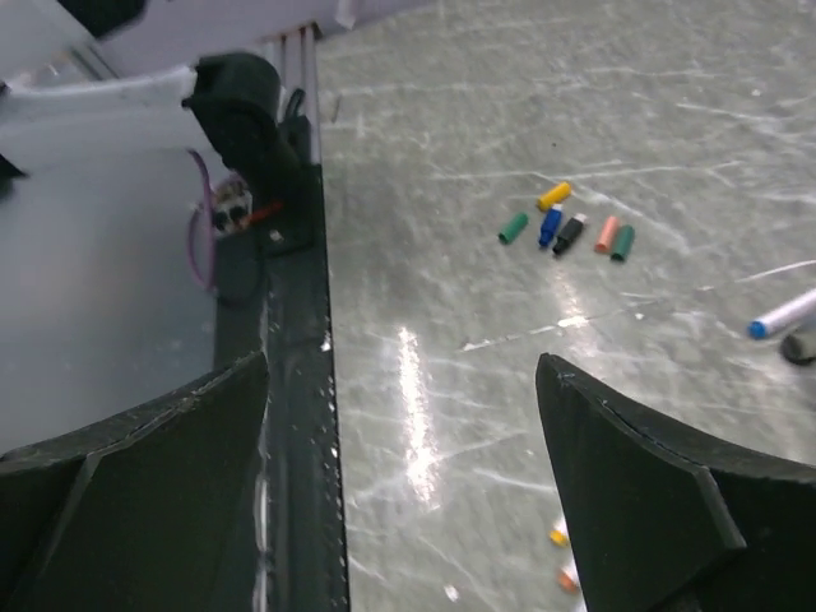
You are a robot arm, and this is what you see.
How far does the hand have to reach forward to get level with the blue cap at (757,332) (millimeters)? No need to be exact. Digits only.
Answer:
131
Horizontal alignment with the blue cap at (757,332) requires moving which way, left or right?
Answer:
right
